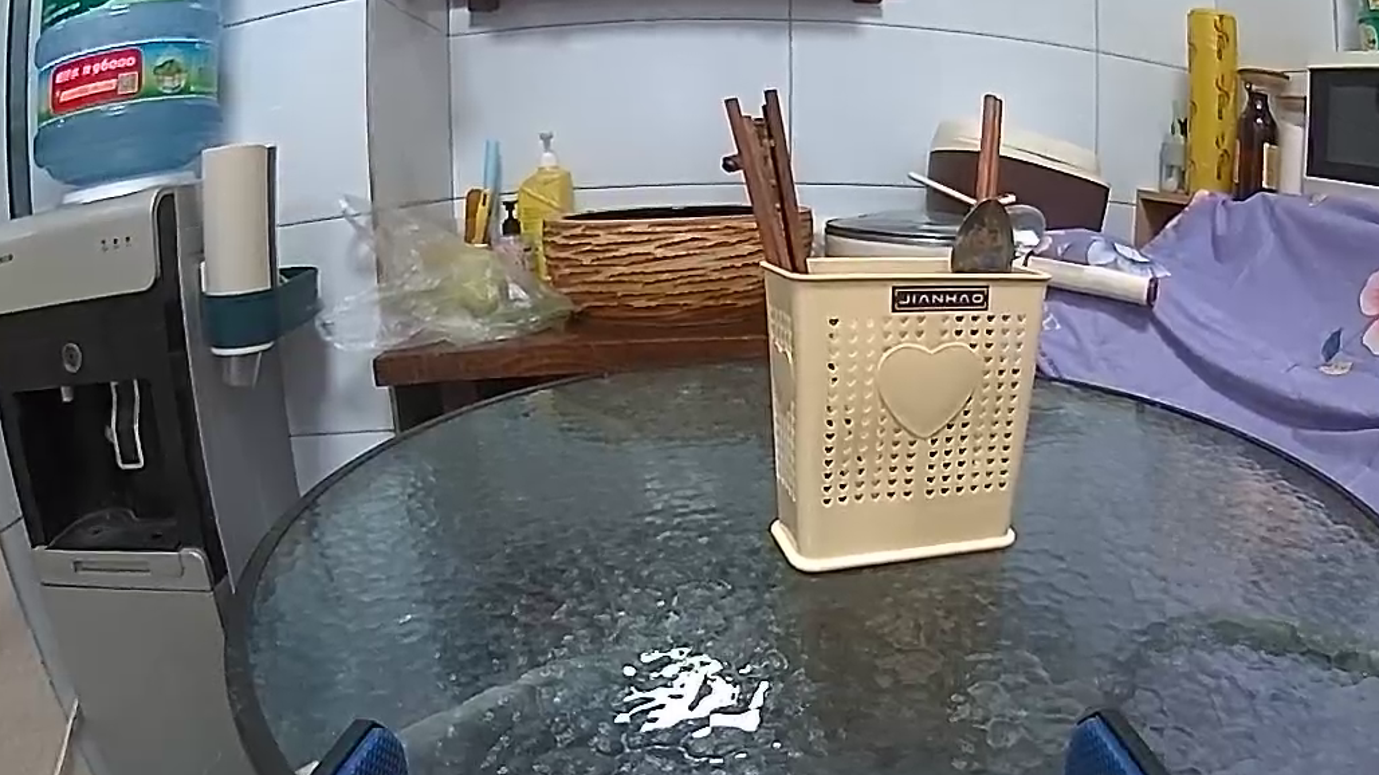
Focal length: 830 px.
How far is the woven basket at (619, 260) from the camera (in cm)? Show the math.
Physical size ~ 13.3 cm
Opposite edges: (651, 211), (656, 315)
Size in pixels = sqrt((656 - 651)**2 + (315 - 211)**2) = 104 px
Depth = focal length * physical size / size in pixels = 830 * 13.3 / 104 = 106.1 cm
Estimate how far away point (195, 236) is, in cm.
74.6
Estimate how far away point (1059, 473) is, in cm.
57.4
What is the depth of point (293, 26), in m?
0.85
